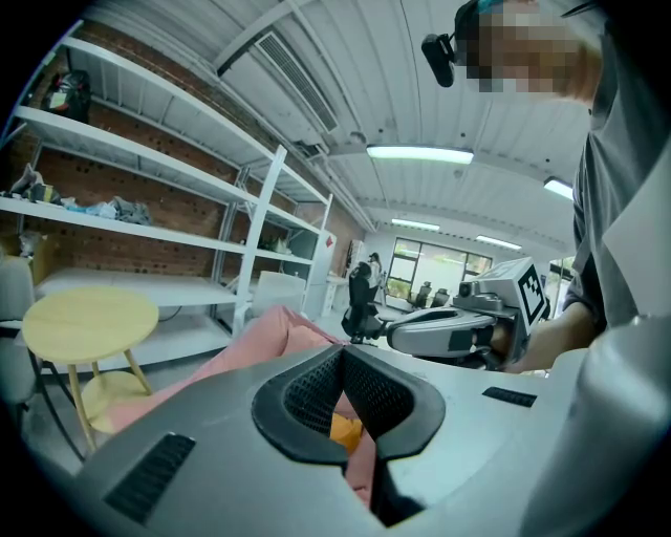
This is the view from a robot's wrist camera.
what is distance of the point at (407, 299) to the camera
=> 4.95 meters
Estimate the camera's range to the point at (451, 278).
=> 4.49 meters
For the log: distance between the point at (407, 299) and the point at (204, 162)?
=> 5.64 meters
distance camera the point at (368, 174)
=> 2.73 meters
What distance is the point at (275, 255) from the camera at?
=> 1.50 meters
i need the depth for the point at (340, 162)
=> 2.51 meters
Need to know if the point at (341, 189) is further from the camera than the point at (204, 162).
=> Yes
